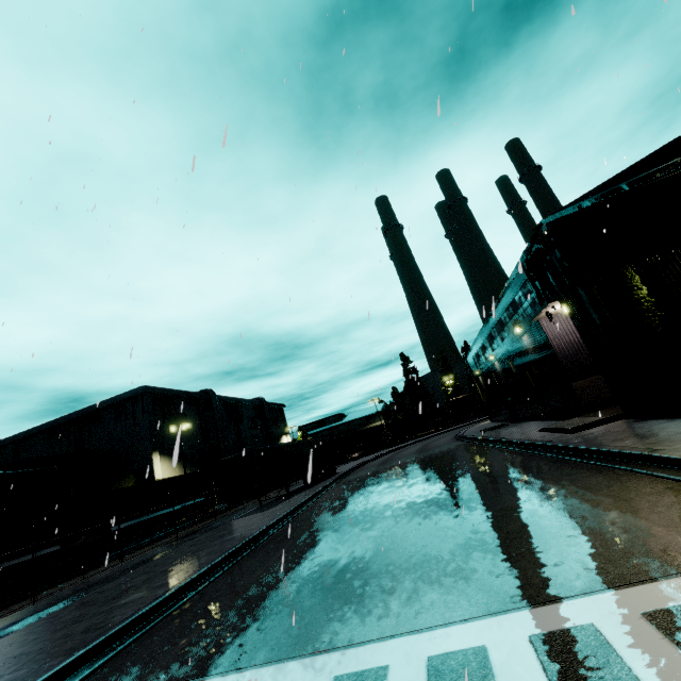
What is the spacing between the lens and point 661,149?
12.9 meters

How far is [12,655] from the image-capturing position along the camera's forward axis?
724 centimetres

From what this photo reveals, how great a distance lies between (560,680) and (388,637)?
78.3 inches

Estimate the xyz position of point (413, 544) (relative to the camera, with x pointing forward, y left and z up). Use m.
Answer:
(7.18, -1.54, -4.30)

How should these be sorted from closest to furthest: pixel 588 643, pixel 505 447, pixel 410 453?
pixel 588 643
pixel 505 447
pixel 410 453

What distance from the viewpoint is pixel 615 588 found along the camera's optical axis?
3.73 metres

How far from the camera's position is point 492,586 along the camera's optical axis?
179 inches

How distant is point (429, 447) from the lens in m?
34.0

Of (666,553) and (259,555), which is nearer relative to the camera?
(666,553)

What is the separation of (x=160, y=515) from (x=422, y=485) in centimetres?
2353

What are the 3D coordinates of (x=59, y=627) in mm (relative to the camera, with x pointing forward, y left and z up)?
(8391, 6935, -7066)

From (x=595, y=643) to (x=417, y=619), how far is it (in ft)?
6.52

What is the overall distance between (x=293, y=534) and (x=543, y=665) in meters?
10.6

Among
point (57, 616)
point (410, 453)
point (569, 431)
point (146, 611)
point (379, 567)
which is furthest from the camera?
point (410, 453)

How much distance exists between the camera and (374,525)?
985 cm

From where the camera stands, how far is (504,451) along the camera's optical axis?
1589cm

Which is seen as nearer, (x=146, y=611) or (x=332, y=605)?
(x=332, y=605)

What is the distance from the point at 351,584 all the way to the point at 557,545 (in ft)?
11.3

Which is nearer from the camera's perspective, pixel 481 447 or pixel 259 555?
pixel 259 555

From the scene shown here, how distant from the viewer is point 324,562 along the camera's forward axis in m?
7.86

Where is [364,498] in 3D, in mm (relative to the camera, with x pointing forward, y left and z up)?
(15148, -1065, -7030)

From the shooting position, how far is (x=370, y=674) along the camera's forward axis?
3.60 metres

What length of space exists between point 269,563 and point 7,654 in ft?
18.6
